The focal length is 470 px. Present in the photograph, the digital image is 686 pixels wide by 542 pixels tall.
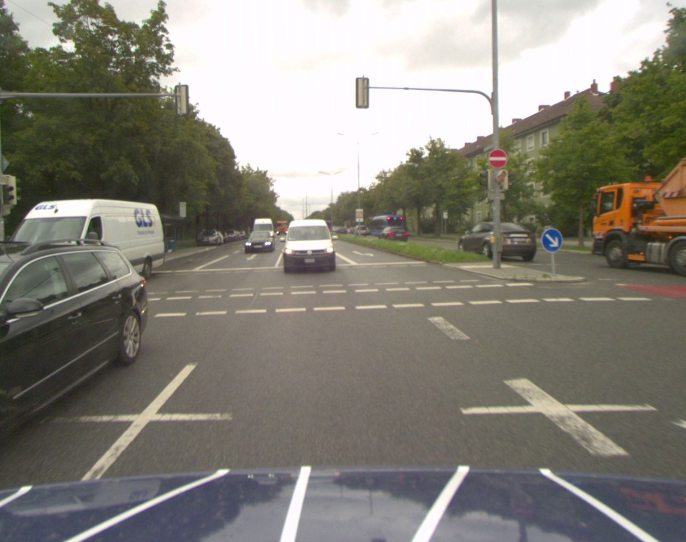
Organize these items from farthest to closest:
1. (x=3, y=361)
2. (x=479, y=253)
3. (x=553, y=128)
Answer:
1. (x=553, y=128)
2. (x=479, y=253)
3. (x=3, y=361)

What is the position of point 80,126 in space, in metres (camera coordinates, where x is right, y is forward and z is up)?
(-12.70, 21.02, 6.95)

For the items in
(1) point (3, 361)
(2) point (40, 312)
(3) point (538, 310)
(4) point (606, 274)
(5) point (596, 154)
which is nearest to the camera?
(1) point (3, 361)

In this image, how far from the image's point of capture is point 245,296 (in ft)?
36.6

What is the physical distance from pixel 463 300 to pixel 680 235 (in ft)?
26.1

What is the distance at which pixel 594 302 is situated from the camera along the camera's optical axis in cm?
965

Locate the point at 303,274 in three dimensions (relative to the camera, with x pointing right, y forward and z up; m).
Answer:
(-1.41, 15.96, -0.09)

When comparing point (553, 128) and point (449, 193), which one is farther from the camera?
point (553, 128)

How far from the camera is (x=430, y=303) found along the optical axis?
9.76 metres

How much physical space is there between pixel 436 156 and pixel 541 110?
63.3 ft

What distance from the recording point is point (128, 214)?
45.3ft

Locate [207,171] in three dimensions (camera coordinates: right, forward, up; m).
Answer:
(-11.66, 38.44, 8.50)

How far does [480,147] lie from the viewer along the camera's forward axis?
233 ft

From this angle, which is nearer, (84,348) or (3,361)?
(3,361)

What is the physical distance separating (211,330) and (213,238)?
38.3 m

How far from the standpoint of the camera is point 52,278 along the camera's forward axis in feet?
13.5

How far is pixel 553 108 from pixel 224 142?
40955 mm

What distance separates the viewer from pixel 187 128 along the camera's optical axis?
3024cm

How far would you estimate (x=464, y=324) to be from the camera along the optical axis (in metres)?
7.88

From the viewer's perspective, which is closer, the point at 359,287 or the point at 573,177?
the point at 359,287

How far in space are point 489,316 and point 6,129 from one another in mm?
27310

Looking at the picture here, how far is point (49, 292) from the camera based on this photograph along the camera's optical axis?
403 cm

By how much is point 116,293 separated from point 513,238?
1556 centimetres
